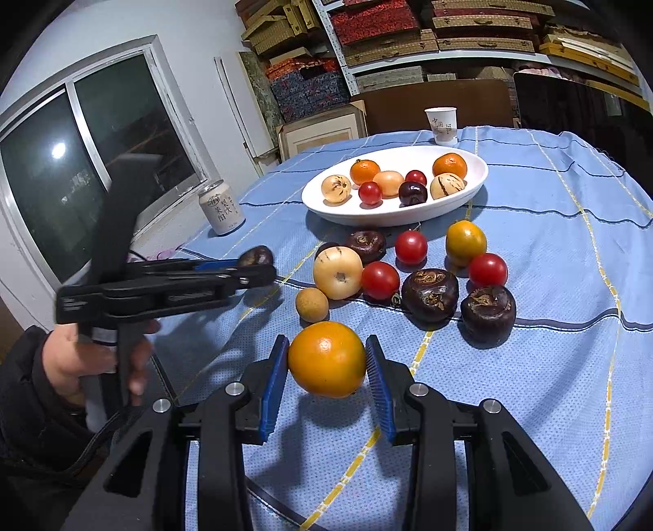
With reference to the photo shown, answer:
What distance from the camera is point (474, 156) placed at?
27.7 centimetres

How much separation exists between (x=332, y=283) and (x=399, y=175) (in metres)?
0.192

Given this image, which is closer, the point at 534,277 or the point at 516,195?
the point at 534,277

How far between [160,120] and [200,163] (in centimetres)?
40.3

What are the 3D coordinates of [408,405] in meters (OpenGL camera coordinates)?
(0.027, -0.042, -0.073)

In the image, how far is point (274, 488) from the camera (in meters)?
0.106

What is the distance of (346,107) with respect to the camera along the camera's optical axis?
3.963ft

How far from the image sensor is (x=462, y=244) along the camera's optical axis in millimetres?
174

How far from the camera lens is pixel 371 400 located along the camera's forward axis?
0.138m

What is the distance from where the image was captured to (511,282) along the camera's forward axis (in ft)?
0.530

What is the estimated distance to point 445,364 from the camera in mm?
139

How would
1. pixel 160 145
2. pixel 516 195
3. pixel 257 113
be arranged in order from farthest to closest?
pixel 257 113
pixel 160 145
pixel 516 195

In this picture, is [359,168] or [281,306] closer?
[281,306]

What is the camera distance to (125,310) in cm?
10.2

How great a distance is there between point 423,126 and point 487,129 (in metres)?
0.768

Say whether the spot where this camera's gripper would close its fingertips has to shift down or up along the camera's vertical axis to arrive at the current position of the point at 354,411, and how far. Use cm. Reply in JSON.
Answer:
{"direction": "down", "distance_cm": 4.3}

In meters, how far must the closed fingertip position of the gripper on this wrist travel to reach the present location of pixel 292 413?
0.059

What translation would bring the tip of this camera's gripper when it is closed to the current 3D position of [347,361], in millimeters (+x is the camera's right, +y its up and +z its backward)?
(7, 1, 24)

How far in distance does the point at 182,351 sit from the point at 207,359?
1.77 inches

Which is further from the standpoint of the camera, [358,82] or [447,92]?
[358,82]

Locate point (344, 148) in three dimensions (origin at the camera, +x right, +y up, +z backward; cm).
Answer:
(4.6, 36.7, -64.6)

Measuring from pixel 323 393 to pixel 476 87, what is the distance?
4.716 ft

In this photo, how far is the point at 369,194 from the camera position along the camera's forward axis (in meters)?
0.288

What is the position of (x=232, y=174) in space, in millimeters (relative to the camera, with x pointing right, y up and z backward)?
(-600, 656, -1407)

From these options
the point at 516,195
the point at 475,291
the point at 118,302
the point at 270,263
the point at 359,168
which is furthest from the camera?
the point at 359,168

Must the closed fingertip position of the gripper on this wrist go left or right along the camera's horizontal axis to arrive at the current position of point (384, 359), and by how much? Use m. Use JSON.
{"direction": "right", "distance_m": 0.022}

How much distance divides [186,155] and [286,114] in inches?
30.62
